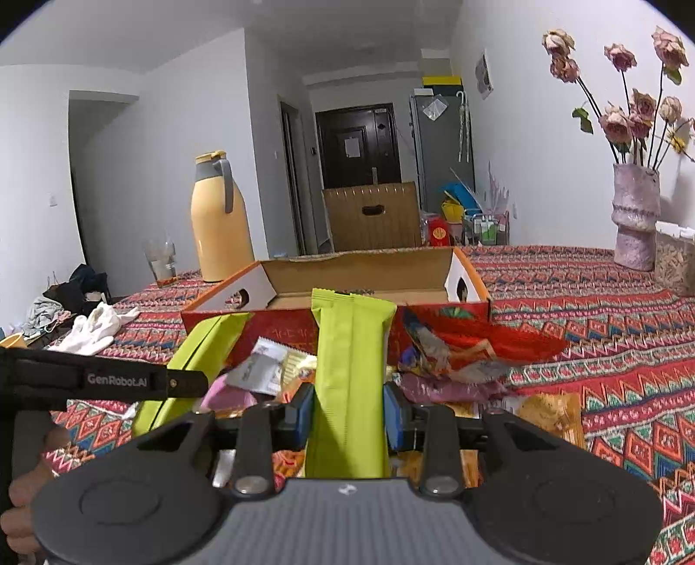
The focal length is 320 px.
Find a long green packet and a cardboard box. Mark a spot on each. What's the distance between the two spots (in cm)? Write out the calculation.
Long green packet: pixel (346, 446), depth ≈ 11.7 cm
Cardboard box: pixel (380, 216), depth ≈ 126.6 cm
Offset in the image plane ≈ 46.2 cm
Depth offset = 126.6 − 11.7 = 114.9 cm
Straight-line distance = √(offset in the image plane² + depth offset²) = √(46.2² + 114.9²) = 123.8 cm
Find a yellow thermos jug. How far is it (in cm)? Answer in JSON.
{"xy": [218, 211], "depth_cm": 65.9}
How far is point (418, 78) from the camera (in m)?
3.727
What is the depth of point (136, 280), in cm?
327.7
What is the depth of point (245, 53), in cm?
215.4
